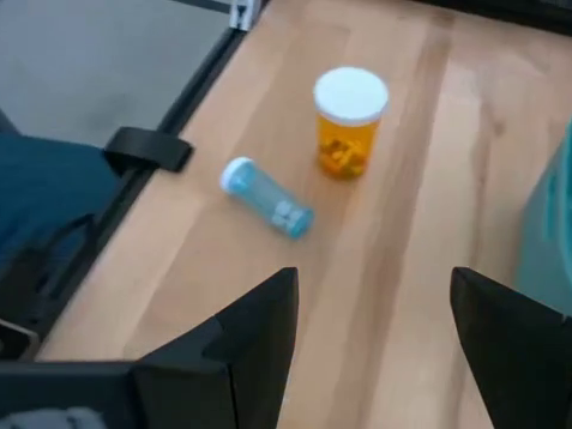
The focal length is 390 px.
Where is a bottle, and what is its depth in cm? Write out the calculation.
Pixel: (247, 183)
Opposite edges: (226, 166), (308, 226)
Size in pixels = sqrt((308 - 226)^2 + (226 - 166)^2) = 102 px
True size ≈ 6.6 cm
Depth = focal length * true size / size in pixels = 390 * 6.6 / 102 = 25.2 cm
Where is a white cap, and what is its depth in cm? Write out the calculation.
Pixel: (349, 89)
Opposite edges: (314, 96), (387, 96)
Size in pixels = 387 - 314 = 73 px
True size ≈ 4.4 cm
Depth = focal length * true size / size in pixels = 390 * 4.4 / 73 = 23.5 cm
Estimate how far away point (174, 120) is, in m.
0.298
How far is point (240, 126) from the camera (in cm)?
30.1
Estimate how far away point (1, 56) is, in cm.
146.9
